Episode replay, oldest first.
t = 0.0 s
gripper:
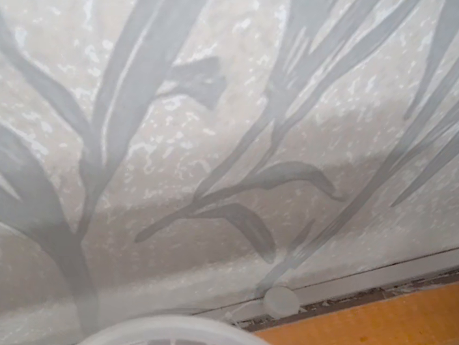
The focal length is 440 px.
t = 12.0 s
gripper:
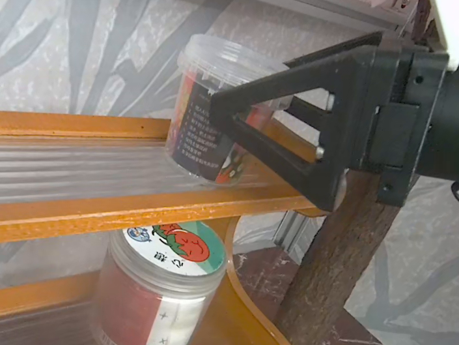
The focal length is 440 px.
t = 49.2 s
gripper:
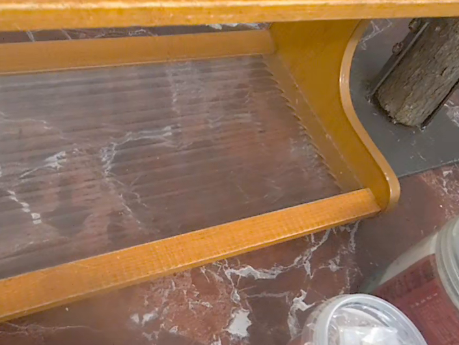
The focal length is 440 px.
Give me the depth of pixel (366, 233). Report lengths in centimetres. 38.2 centimeters
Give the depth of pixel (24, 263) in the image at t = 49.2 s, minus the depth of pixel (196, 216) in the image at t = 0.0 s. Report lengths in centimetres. -15.9 centimeters
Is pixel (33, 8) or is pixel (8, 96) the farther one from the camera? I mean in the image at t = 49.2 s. Pixel (8, 96)
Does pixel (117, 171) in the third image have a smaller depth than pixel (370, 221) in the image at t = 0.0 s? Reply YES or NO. YES
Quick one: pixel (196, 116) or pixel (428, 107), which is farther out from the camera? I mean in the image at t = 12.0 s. Pixel (196, 116)
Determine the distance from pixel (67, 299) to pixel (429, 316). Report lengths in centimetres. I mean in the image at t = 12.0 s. 64.0 centimeters
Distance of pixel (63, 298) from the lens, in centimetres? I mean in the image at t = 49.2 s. 22.2 centimeters
